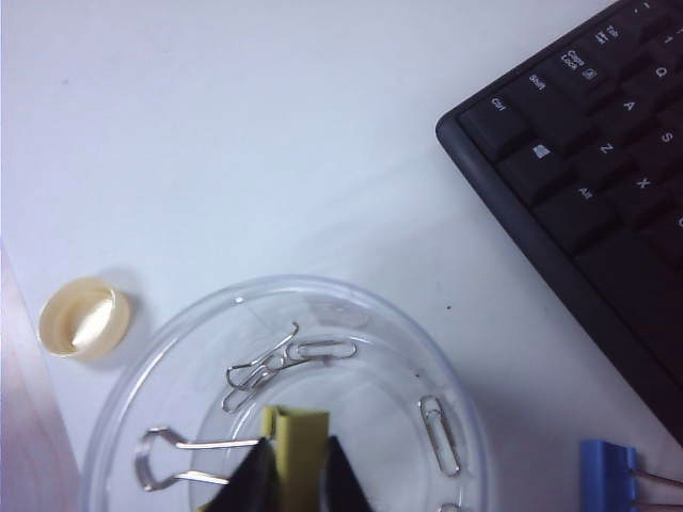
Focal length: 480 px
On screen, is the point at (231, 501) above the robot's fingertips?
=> no
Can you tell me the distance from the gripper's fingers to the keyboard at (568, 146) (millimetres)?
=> 157
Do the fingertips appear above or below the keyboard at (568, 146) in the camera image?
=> below
